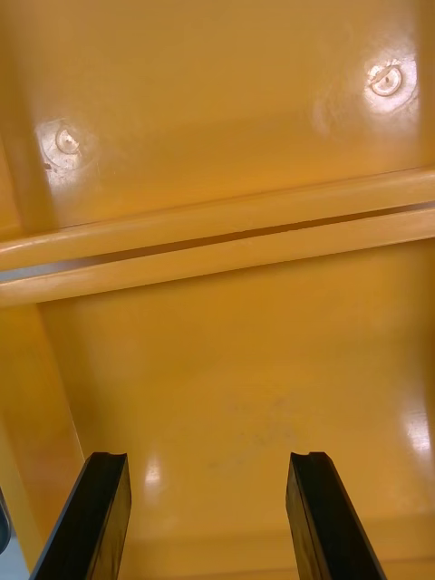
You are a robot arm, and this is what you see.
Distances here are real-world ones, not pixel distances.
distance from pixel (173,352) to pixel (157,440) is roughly 8 cm
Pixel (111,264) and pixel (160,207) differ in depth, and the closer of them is pixel (111,264).
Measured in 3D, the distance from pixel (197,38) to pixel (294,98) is 7 cm.
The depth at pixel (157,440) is 28 cm.
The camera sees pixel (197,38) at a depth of 22 cm.
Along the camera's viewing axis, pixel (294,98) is 23 cm out.
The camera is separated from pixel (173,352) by 27 cm.
